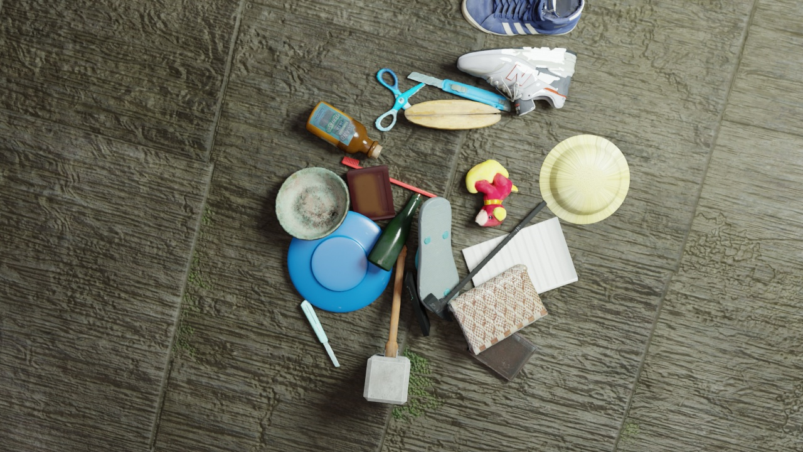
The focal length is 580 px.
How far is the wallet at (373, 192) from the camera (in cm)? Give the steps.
Edge pixels: (366, 167), (375, 220)
Physical span parallel to the image plane ≈ 11.3 cm
Apparent span = √((375 - 366)² + (220 - 167)²) = 54 px
Distance = focal length · physical span / apparent span = 580 · 11.3 / 54 = 121.4 cm
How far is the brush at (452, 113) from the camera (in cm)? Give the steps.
Edge pixels: (404, 114), (500, 114)
Physical span parallel to the image plane ≈ 19.5 cm
Apparent span = 500 - 404 = 96 px
Distance = focal length · physical span / apparent span = 580 · 19.5 / 96 = 117.8 cm
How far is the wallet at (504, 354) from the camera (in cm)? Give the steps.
Edge pixels: (479, 353), (512, 380)
Physical span parallel to the image plane ≈ 9.3 cm
Apparent span = √((512 - 479)² + (380 - 353)²) = 43 px
Distance = focal length · physical span / apparent span = 580 · 9.3 / 43 = 125.4 cm
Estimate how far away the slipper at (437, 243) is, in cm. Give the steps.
Edge pixels: (435, 197), (438, 299)
Physical span parallel to the image plane ≈ 21.0 cm
Apparent span = √((438 - 435)² + (299 - 197)²) = 102 px
Distance = focal length · physical span / apparent span = 580 · 21.0 / 102 = 119.4 cm
